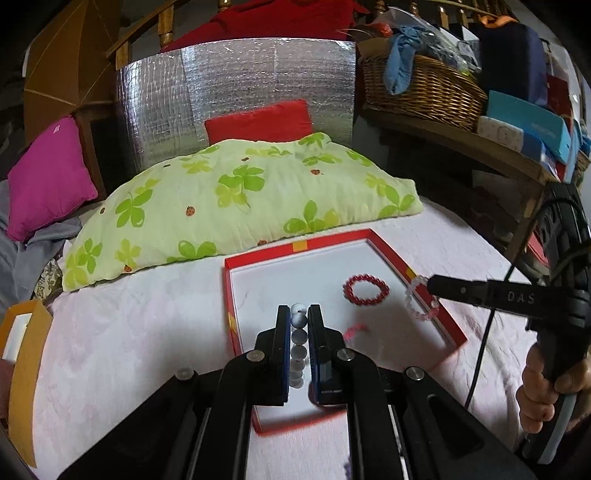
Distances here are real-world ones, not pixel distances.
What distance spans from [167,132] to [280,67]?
52.7 cm

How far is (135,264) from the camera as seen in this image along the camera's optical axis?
13.94 inches

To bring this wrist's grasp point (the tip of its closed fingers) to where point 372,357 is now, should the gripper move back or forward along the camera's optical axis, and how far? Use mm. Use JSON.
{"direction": "forward", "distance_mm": 103}

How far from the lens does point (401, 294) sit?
0.309m

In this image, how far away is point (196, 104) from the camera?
2.272 feet

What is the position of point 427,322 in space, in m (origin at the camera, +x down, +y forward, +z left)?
(0.095, 0.267, -0.183)

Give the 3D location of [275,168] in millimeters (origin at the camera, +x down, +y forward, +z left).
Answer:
(-176, 446, 40)

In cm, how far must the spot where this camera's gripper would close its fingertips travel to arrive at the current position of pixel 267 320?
16.7

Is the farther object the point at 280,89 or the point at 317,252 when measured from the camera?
the point at 280,89

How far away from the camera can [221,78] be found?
2.143ft

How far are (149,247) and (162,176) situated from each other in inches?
6.59

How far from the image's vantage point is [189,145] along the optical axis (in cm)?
79.1

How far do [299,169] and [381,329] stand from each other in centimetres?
33.9

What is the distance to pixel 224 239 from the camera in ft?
1.275

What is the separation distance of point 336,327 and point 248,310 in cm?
12.0

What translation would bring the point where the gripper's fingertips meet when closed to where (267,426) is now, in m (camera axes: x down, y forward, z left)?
(0.138, 0.046, 0.028)

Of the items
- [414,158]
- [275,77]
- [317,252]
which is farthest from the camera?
[414,158]

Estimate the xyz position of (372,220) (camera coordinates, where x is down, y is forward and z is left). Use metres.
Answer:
(-0.074, 0.490, -0.174)

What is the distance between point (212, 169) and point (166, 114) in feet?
1.845

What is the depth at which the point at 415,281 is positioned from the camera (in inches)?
8.62

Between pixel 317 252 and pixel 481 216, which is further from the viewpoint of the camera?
pixel 481 216

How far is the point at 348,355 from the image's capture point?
0.079m

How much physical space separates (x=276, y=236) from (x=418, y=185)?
863 mm

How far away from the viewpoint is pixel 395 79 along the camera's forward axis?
17.74 inches

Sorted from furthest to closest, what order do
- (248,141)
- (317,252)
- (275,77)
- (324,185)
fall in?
(275,77)
(248,141)
(324,185)
(317,252)

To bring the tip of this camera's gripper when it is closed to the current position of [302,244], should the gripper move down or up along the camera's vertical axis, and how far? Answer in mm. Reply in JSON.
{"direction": "up", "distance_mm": 49}

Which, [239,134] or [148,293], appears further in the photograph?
[239,134]
